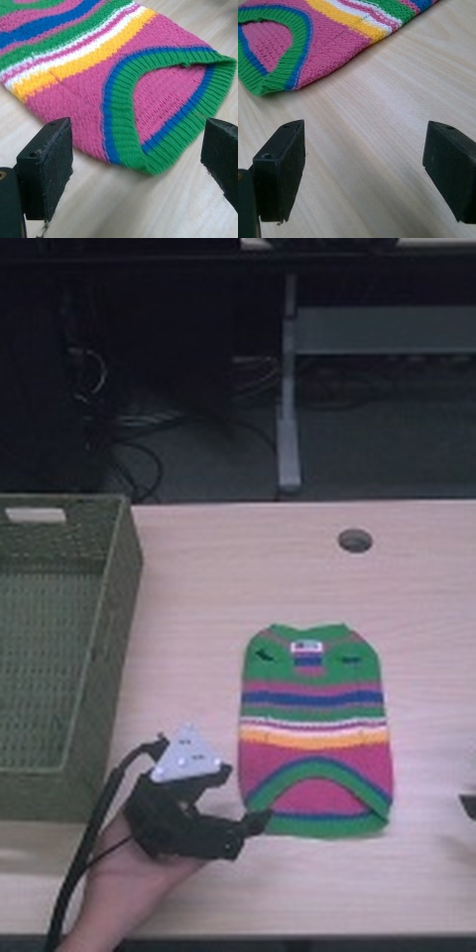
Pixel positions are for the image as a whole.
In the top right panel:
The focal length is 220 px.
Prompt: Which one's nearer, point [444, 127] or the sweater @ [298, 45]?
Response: Point [444, 127].

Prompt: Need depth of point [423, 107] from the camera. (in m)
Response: Around 0.143 metres.

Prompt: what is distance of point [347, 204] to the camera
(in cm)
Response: Around 12.1 centimetres.

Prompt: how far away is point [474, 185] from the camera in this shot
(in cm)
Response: Around 6.8 centimetres.

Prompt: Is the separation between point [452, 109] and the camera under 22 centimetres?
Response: Yes.

